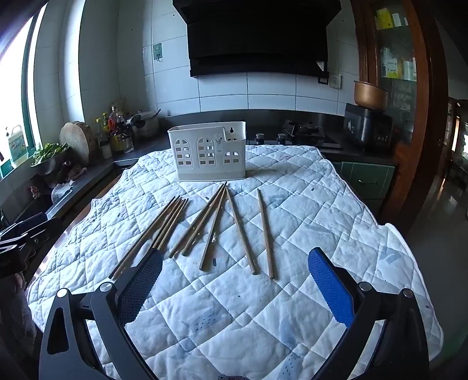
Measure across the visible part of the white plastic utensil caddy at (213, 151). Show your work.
True size ≈ 18.7 cm
Opposite edges: (172, 154), (245, 149)
Size in pixels = sqrt((245 - 172)^2 + (154 - 149)^2) = 73 px
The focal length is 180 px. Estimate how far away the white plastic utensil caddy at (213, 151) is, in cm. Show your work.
Distance = focal length * true size / size in pixels = 180 * 18.7 / 73 = 46.1 cm
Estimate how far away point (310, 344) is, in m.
0.141
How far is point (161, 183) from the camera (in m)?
0.484
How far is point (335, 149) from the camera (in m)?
0.747
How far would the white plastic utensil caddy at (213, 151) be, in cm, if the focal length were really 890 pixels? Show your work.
Distance = focal length * true size / size in pixels = 890 * 18.7 / 73 = 228.0 cm
